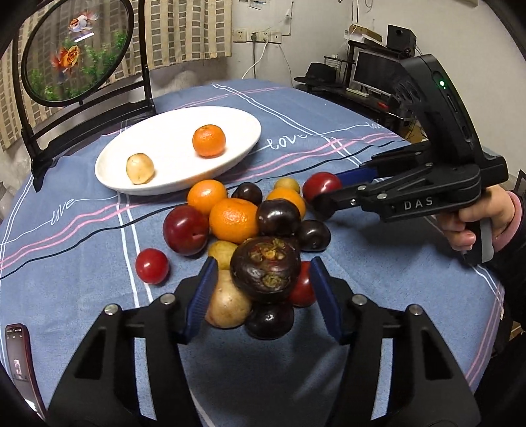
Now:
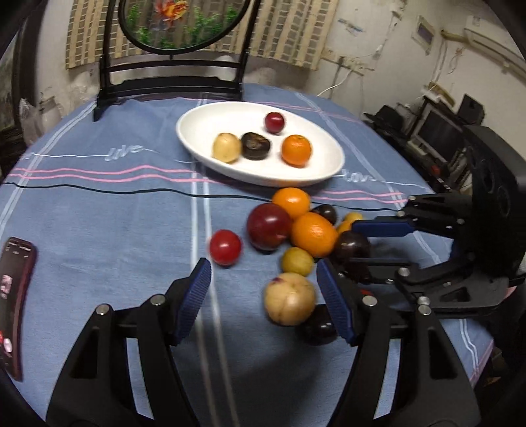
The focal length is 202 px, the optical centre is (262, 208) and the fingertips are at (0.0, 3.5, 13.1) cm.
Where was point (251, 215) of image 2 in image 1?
[165, 225]
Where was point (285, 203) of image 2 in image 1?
[197, 199]
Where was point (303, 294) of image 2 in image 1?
[226, 291]
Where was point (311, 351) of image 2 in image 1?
[275, 346]
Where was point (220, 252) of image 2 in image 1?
[146, 273]
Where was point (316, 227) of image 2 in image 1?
[227, 213]
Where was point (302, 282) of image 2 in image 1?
[224, 278]
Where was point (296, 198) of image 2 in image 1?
[208, 190]
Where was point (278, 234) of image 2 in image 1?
[194, 235]
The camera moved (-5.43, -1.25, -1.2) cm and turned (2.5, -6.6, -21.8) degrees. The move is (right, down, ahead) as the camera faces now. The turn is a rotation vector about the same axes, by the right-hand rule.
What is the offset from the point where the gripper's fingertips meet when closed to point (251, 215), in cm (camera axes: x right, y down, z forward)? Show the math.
Match in image 1: (165, 225)
Lens distortion: too large to triangulate
Estimated depth ≈ 16.9 cm
Right of the camera = (x - centre x) × depth / focal length = (251 - 262) × 16.9 / 202 = -0.9 cm
Down from the camera = (y - centre y) × depth / focal length = (215 - 208) × 16.9 / 202 = 0.6 cm
From the fingertips = (right, down, depth) - fingertips = (-0.9, 0.6, 16.9) - (0.0, 3.5, 13.1) = (-0.9, -2.9, 3.8) cm
Would closing now pinch that exact spot? no
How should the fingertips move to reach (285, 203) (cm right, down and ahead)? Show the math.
Match in image 1: (197, 199)
Lens distortion: small
With the camera's turn undone = (197, 199) rotated by (-2.5, 6.6, 21.8) degrees = (228, 189)
Disparity in x = 228 - 285 = -57 px
Pixels from centre = 228 - 262 = -34 px
Depth = (focal length × move right - pixels from centre × move ahead) / disparity = (202 × (-5.43) - (-34) × (-1.2)) / (-57) = (-1096.86 - 40.8) / (-57) = -1137.66 / (-57) = 20.0 cm
Right of the camera = (x - centre x) × depth / focal length = (285 - 262) × 20.0 / 202 = 2.3 cm
Down from the camera = (y - centre y) × depth / focal length = (203 - 208) × 20.0 / 202 = -0.5 cm
From the fingertips = (right, down, depth) - fingertips = (2.3, -0.5, 20.0) - (0.0, 3.5, 13.1) = (2.3, -4.0, 6.9) cm
Would closing now pinch that exact spot? no
